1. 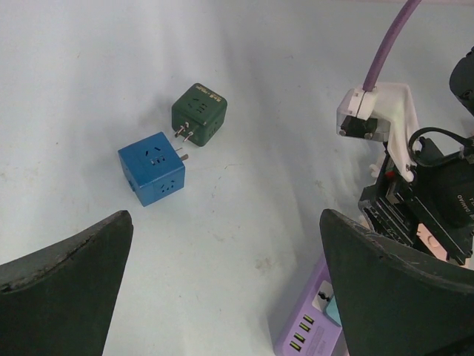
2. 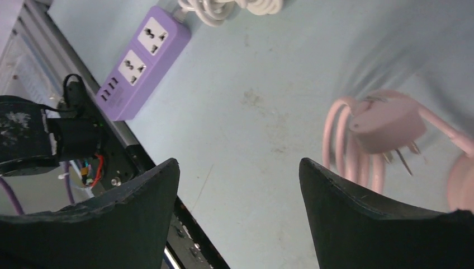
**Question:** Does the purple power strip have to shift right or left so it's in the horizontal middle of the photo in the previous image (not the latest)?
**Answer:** left

